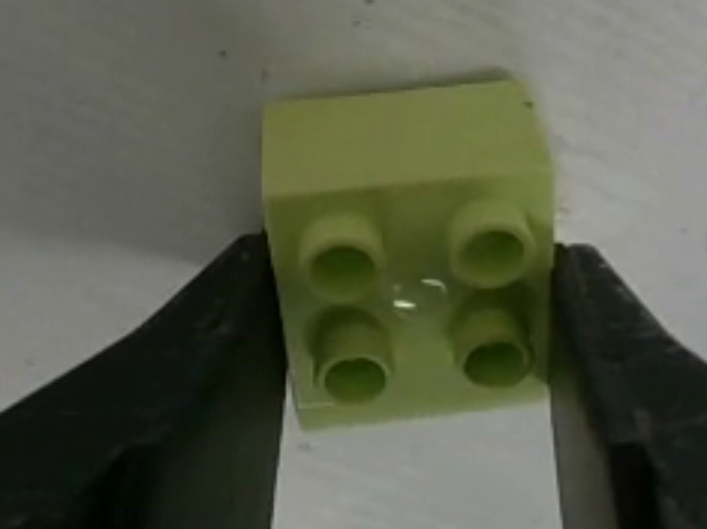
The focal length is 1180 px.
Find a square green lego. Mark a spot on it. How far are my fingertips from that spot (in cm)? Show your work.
Where the fingertips would meet: pixel (416, 268), depth ≈ 14.9 cm
Square green lego: pixel (410, 199), depth ≈ 13.0 cm
Forward = object depth − fingertip depth = 13.0 − 14.9 = -1.9 cm
Right of the fingertips ≈ 0.0 cm
Down from the fingertips ≈ -1.0 cm
Total distance = √(forward² + right² + down²) = √((-1.9)² + 0.0² + (-1.0)²) = 2.1 cm
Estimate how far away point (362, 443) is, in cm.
17.3
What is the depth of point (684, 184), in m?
0.158
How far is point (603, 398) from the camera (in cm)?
9.5
